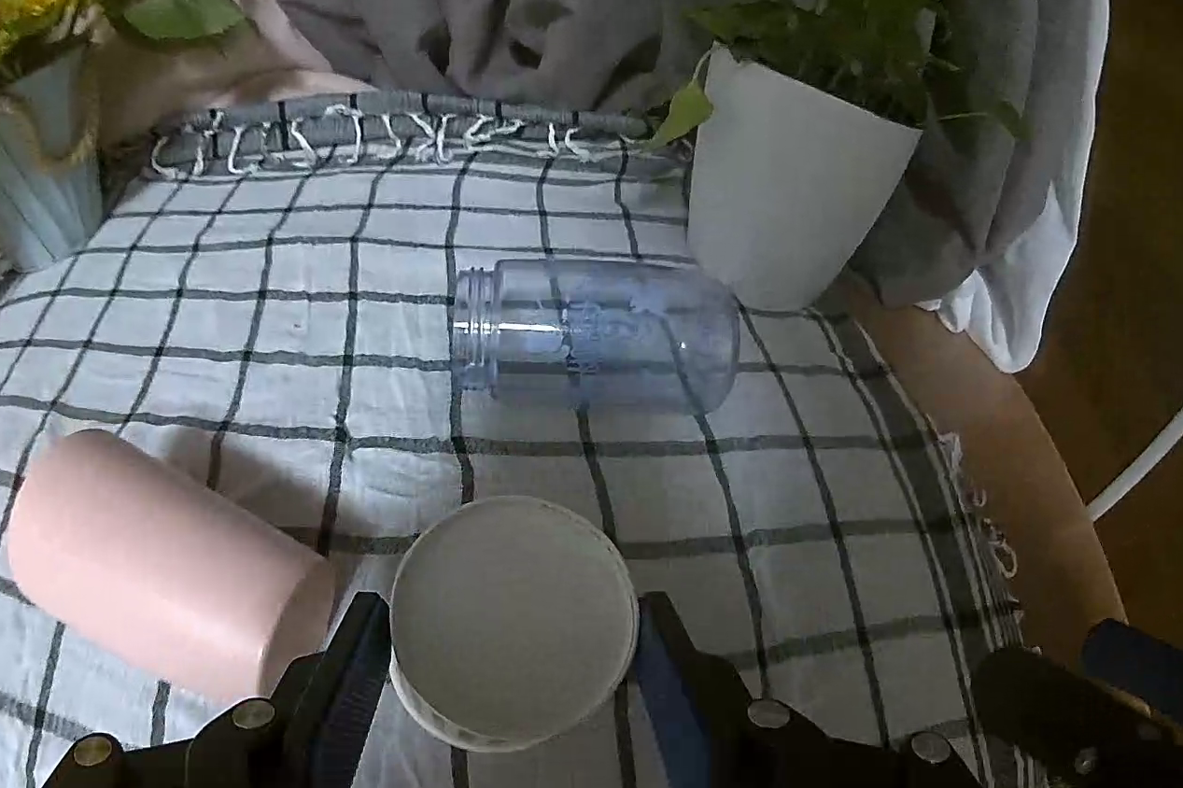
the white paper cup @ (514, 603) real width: 4.7 centimetres.
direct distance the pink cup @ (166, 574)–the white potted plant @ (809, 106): 33.9 centimetres.
